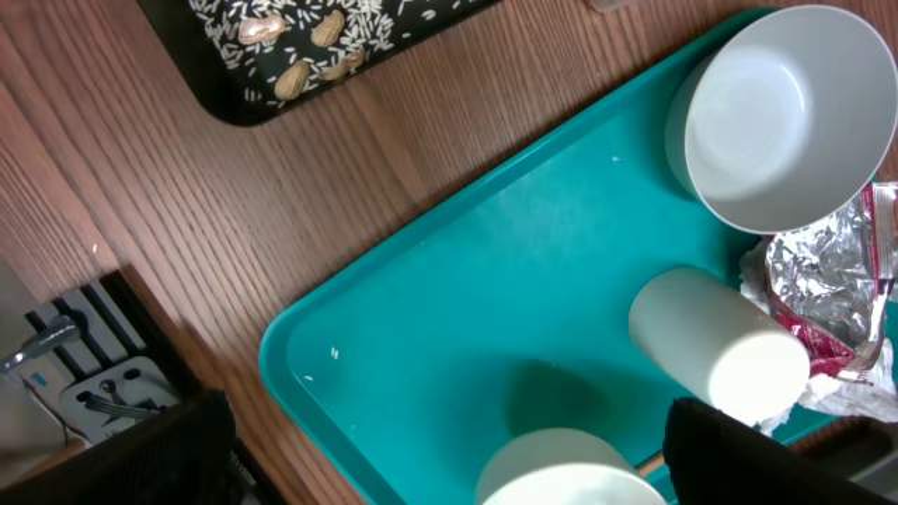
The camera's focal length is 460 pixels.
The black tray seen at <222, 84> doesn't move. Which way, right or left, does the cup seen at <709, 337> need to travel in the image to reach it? left
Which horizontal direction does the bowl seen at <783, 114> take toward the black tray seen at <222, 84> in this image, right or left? left
